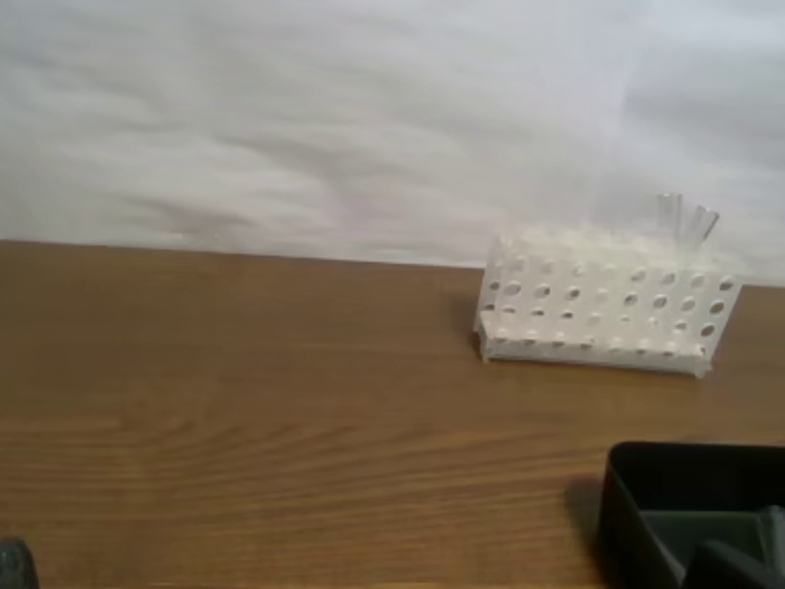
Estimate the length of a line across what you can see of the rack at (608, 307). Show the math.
Real size ≈ 18.9 cm
Edge pixels: (485, 269), (739, 291)
Size in the image = √((739 - 485)² + (291 - 269)²) = 255 px
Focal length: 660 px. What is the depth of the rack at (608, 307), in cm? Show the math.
Distance from the camera = focal length × real size / size in the image = 660 × 18.9 / 255 = 48.9 cm
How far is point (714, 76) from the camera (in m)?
0.578
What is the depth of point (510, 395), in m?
0.466
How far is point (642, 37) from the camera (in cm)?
55.9
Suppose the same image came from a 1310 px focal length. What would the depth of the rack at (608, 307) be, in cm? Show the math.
Distance from the camera = focal length × real size / size in the image = 1310 × 18.9 / 255 = 97.1 cm
